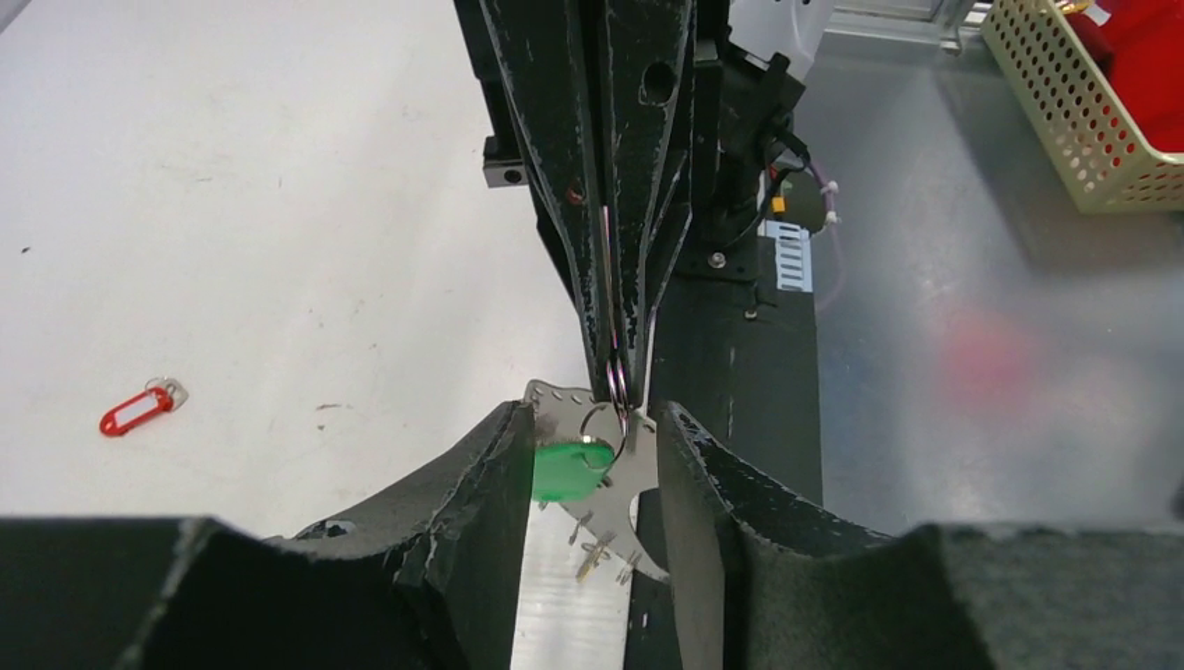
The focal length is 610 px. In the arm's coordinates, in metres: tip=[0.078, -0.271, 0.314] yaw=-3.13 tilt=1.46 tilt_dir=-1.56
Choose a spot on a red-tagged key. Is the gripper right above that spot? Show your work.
Red-tagged key: at (162, 397)
Where the gripper would land: (585, 487)
Gap right in the image ≈ -0.301 m
Gap up in the image ≈ 0.137 m
Image right, in the arm's axes = (cos(yaw), sin(yaw)) = (cos(-3.13), sin(-3.13)) = (-1.000, -0.012)
Image up, in the arm's axes = (-sin(yaw), cos(yaw)) = (0.012, -1.000)
Move = gap right × image right + gap up × image up = -0.301 × (-1.000, -0.012) + 0.137 × (0.012, -1.000) = (0.303, -0.133) m
New position = tip + move = (0.078, -0.271) + (0.303, -0.133) = (0.381, -0.404) m
Distance to move = √(0.303² + (-0.133)²) = 0.331 m
Lined up (within 0.02 m)? 0.331 ≥ 0.02, so no
